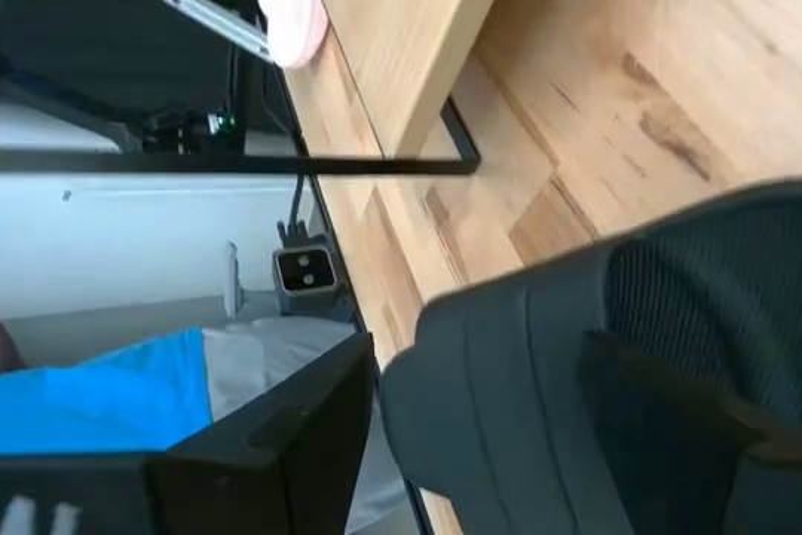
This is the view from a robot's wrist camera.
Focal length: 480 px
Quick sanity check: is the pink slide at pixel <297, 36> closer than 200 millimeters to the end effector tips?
No.
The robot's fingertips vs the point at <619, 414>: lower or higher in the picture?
Higher.
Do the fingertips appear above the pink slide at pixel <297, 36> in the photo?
No.
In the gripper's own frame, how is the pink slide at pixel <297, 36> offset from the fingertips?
128 millimeters left, 97 millimeters up, 344 millimeters forward.
